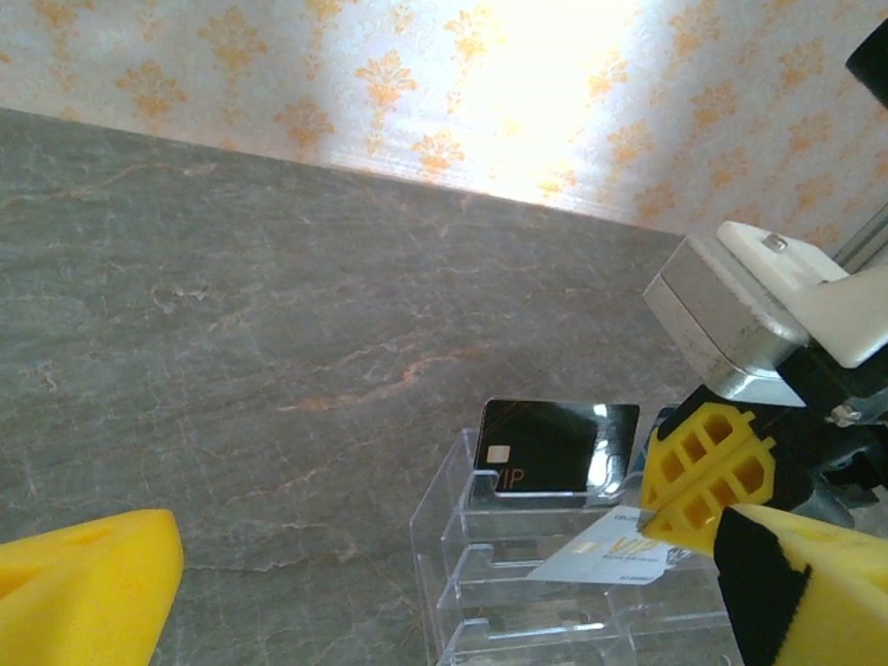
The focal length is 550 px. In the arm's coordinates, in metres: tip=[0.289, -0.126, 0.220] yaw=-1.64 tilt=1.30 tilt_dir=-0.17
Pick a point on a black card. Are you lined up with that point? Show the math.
Black card: at (544, 447)
Spot straight below the gripper: below the image
Error right in the image ≈ 0.088 m
Error up in the image ≈ 0.113 m
Image right, in the arm's axes = (cos(yaw), sin(yaw)) = (cos(-1.64), sin(-1.64)) = (-0.069, -0.998)
Image up, in the arm's axes = (-sin(yaw), cos(yaw)) = (0.998, -0.069)
Move = error right × image right + error up × image up = 0.088 × (-0.069, -0.998) + 0.113 × (0.998, -0.069) = (0.107, -0.096) m
New position = tip + move = (0.289, -0.126) + (0.107, -0.096) = (0.396, -0.222) m
Length of the move = √(0.107² + (-0.096)²) = 0.144 m
Lined up (within 0.02 m)? 0.144 ≥ 0.02, so no
